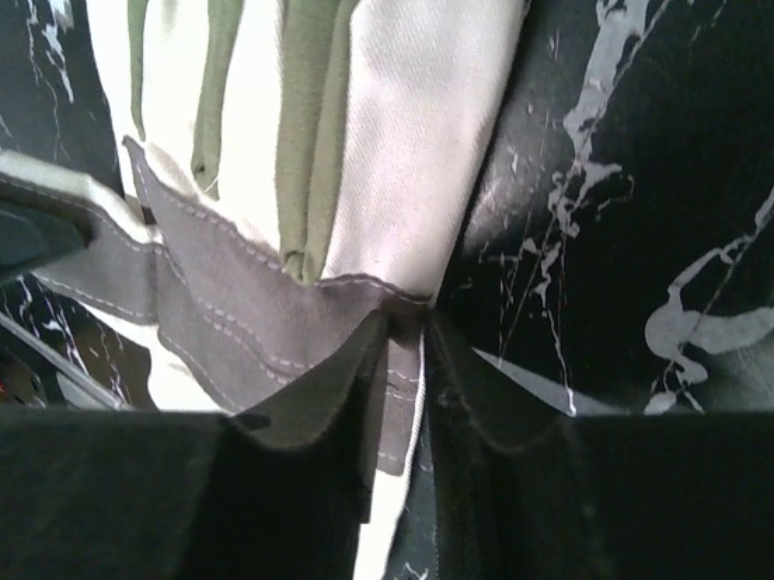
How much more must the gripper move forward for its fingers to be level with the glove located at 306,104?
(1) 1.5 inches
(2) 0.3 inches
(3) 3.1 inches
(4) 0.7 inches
4
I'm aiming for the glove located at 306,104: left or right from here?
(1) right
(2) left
2
